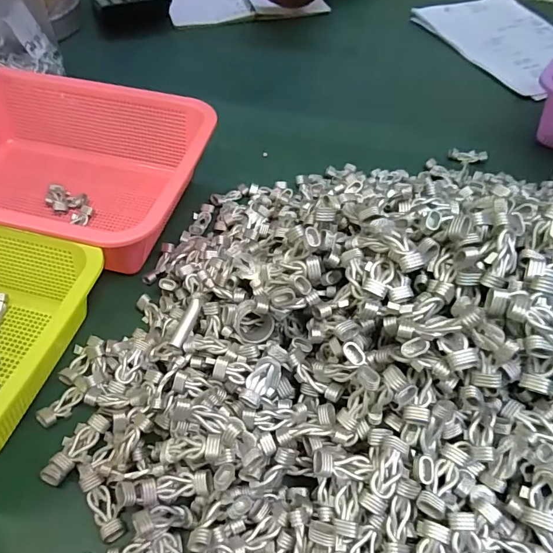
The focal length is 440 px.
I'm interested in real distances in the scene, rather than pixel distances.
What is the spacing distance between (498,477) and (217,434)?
0.169 meters

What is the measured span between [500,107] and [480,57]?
0.134 meters

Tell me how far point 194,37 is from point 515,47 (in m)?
0.519

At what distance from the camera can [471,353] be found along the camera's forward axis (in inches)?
9.61

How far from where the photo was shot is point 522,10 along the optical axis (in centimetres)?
84.0

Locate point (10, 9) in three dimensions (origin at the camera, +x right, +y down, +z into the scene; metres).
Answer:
(-0.338, -0.337, 0.552)

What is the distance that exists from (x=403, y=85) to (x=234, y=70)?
25.7cm

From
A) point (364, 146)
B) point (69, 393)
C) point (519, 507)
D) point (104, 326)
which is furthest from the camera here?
point (364, 146)

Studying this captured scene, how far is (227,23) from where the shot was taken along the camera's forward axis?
76.3cm

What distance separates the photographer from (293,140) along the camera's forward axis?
57.4 cm

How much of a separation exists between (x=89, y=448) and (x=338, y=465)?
0.175m

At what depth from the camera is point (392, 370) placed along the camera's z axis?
0.264 m

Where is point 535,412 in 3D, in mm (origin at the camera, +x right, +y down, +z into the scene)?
(160, 85, 278)

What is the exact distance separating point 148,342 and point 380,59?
0.612m

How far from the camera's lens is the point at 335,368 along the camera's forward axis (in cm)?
28.8

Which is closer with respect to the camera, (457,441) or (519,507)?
(519,507)

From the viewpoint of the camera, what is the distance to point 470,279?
27.3 centimetres

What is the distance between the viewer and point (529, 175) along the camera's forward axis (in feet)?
1.772

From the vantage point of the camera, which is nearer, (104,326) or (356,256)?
(356,256)

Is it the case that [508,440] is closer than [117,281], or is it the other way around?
[508,440]

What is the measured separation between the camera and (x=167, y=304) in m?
0.377

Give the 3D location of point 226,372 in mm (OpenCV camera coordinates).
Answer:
(-34, 64, 283)

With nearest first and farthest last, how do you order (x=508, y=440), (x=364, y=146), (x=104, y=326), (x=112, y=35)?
(x=508, y=440)
(x=104, y=326)
(x=364, y=146)
(x=112, y=35)
